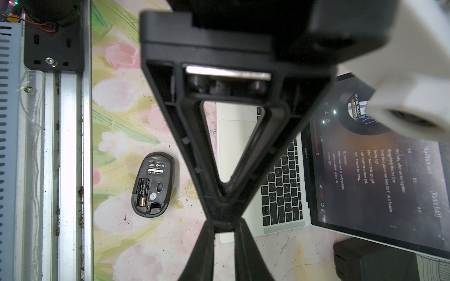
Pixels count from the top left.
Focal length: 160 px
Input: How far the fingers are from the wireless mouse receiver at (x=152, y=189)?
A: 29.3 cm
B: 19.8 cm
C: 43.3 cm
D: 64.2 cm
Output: B
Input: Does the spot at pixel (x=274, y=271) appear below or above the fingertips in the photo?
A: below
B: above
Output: A
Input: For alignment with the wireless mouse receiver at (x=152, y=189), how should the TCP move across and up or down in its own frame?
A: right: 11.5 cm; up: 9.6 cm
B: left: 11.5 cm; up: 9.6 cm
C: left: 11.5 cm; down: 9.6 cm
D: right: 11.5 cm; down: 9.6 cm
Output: C
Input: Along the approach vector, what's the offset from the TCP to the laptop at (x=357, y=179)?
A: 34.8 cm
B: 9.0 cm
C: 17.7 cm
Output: C
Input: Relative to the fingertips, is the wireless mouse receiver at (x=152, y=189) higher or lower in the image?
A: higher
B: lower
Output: A
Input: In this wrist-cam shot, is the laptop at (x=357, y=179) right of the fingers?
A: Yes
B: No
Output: A
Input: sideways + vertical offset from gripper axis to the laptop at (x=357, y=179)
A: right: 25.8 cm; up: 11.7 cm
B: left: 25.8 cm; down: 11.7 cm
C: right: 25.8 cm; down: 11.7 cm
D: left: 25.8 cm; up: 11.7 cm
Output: C
